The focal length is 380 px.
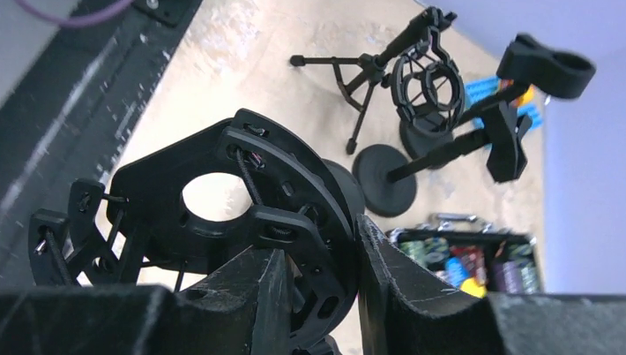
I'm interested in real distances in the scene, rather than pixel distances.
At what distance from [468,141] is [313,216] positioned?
0.34 m

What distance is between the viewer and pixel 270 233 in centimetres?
11.5

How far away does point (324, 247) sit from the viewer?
0.397 ft

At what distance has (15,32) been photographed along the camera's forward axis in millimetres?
399

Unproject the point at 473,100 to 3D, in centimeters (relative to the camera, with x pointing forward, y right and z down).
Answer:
(69.2, 29.7, -14.2)

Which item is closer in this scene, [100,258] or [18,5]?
[100,258]

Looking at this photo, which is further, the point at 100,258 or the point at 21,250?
the point at 21,250

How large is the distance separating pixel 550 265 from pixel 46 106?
0.81 m

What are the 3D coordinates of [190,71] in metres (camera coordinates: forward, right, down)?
(0.481, -0.151, -0.131)

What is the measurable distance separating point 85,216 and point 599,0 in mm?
893

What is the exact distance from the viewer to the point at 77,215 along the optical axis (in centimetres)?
13.4

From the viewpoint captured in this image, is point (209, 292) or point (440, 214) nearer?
point (209, 292)

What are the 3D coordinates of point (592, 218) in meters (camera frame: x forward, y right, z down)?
(0.662, 0.504, 0.074)

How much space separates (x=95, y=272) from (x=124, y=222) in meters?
0.02

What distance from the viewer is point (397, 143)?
0.60m

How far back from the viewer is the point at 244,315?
0.201 ft

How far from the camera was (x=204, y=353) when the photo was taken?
45 millimetres

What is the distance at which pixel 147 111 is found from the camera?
0.44m

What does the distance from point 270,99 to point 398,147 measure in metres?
0.22

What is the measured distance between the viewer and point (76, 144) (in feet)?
1.30

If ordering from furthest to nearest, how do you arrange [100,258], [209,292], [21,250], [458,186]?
[458,186] → [21,250] → [100,258] → [209,292]

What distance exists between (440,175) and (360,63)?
245 millimetres

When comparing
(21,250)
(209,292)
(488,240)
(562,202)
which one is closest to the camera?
(209,292)
